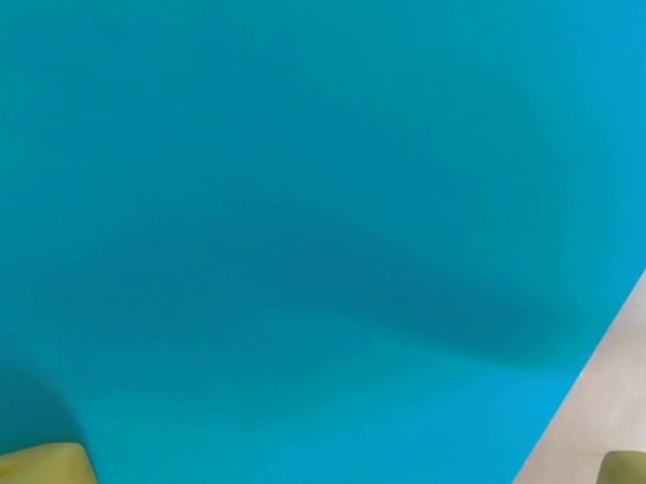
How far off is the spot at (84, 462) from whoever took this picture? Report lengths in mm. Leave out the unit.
92
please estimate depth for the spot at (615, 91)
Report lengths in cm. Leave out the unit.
10.4
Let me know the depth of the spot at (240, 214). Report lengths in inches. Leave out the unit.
3.6
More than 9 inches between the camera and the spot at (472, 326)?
no
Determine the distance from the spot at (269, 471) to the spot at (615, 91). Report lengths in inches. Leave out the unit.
3.6
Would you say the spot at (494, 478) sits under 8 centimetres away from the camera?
no
